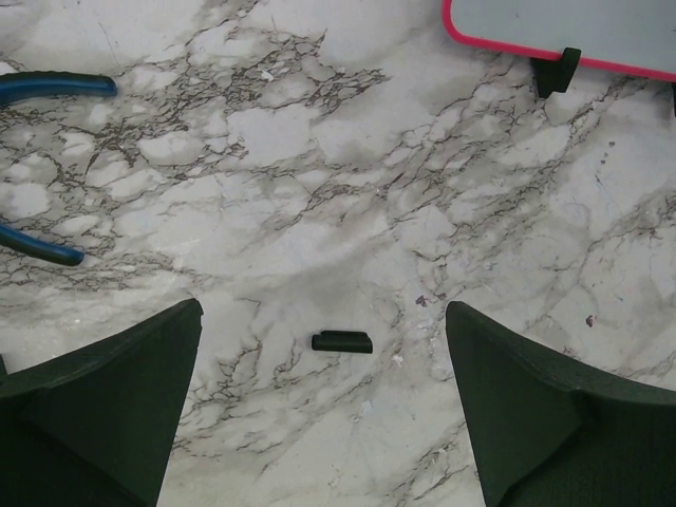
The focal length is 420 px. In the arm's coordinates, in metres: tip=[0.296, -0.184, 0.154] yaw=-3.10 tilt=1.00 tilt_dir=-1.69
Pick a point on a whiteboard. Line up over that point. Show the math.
Whiteboard: pixel (623, 36)
Where the gripper would land: (283, 306)
Gap right in the picture ≈ 0.248 m
Gap up in the picture ≈ 0.201 m
Picture right, in the arm's axes = (cos(yaw), sin(yaw)) = (cos(-3.10), sin(-3.10)) = (-0.999, -0.042)
Picture up, in the arm's axes = (-sin(yaw), cos(yaw)) = (0.042, -0.999)
Move = gap right × picture right + gap up × picture up = 0.248 × (-0.999, -0.042) + 0.201 × (0.042, -0.999) = (-0.239, -0.211) m
Target = tip + move = (0.296, -0.184) + (-0.239, -0.211) = (0.057, -0.395) m
Length of the move = √((-0.239)² + (-0.211)²) = 0.319 m
Already lined up (within 0.02 m)? 0.319 ≥ 0.02, so no
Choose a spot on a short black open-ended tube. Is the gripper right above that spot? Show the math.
Short black open-ended tube: pixel (355, 342)
Where the gripper would land: (283, 306)
Gap right in the picture ≈ 0.049 m
Gap up in the picture ≈ -0.025 m
Picture right, in the arm's axes = (cos(yaw), sin(yaw)) = (cos(-3.10), sin(-3.10)) = (-0.999, -0.042)
Picture up, in the arm's axes = (-sin(yaw), cos(yaw)) = (0.042, -0.999)
Move = gap right × picture right + gap up × picture up = 0.049 × (-0.999, -0.042) + (-0.025) × (0.042, -0.999) = (-0.050, 0.023) m
Target = tip + move = (0.296, -0.184) + (-0.050, 0.023) = (0.246, -0.161) m
Length of the move = √((-0.050)² + 0.023²) = 0.055 m
Lined up (within 0.02 m)? 0.055 ≥ 0.02, so no
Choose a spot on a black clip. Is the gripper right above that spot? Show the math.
Black clip: pixel (552, 74)
Where the gripper would land: (283, 306)
Gap right in the picture ≈ 0.204 m
Gap up in the picture ≈ 0.178 m
Picture right, in the arm's axes = (cos(yaw), sin(yaw)) = (cos(-3.10), sin(-3.10)) = (-0.999, -0.042)
Picture up, in the arm's axes = (-sin(yaw), cos(yaw)) = (0.042, -0.999)
Move = gap right × picture right + gap up × picture up = 0.204 × (-0.999, -0.042) + 0.178 × (0.042, -0.999) = (-0.196, -0.186) m
Target = tip + move = (0.296, -0.184) + (-0.196, -0.186) = (0.100, -0.370) m
Length of the move = √((-0.196)² + (-0.186)²) = 0.270 m
Lined up (within 0.02 m)? 0.270 ≥ 0.02, so no
